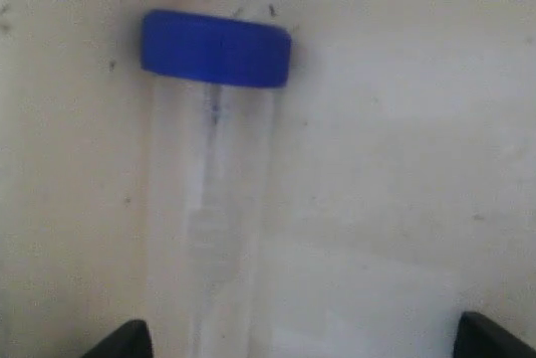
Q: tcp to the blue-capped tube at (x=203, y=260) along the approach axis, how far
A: 1.1 inches
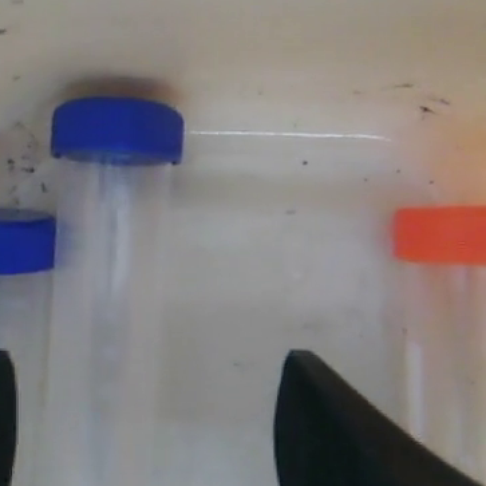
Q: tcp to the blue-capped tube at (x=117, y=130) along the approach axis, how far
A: 2.1 inches
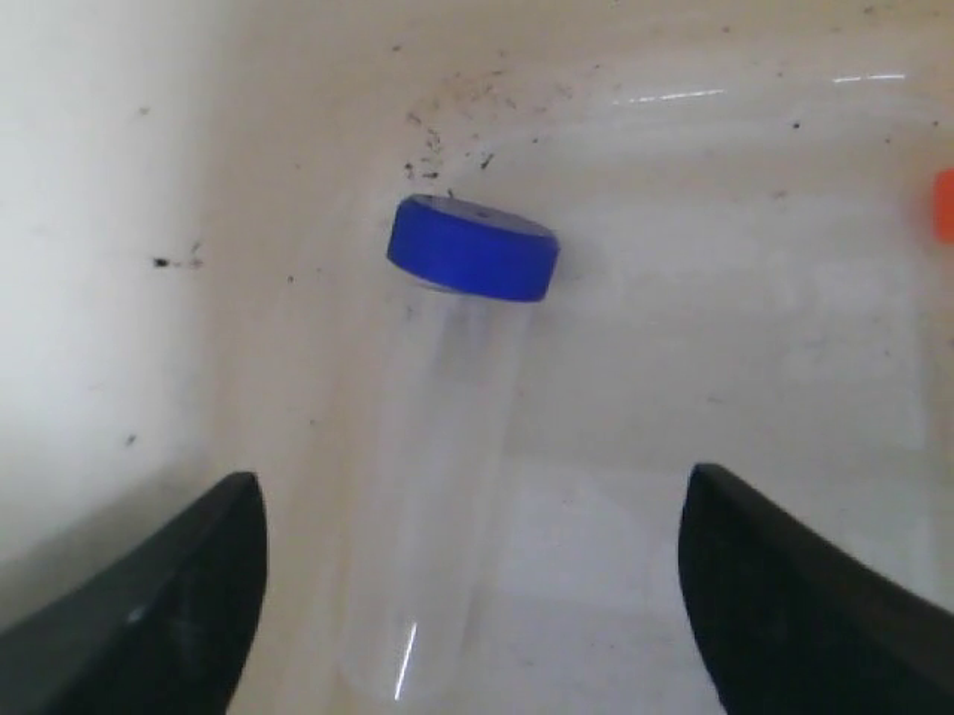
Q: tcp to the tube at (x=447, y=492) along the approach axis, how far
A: 2.1 inches
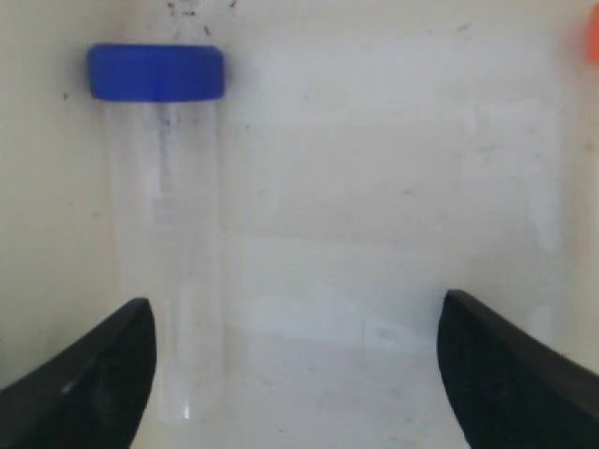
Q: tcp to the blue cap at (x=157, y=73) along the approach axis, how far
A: 0.6 inches
